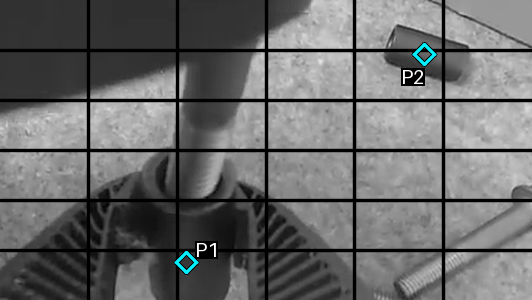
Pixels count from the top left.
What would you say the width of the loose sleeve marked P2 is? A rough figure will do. 0.02 m
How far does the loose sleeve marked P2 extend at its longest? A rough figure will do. 0.04 m
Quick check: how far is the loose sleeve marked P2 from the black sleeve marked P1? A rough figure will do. 0.18 m
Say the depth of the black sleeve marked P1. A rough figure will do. 0.12 m
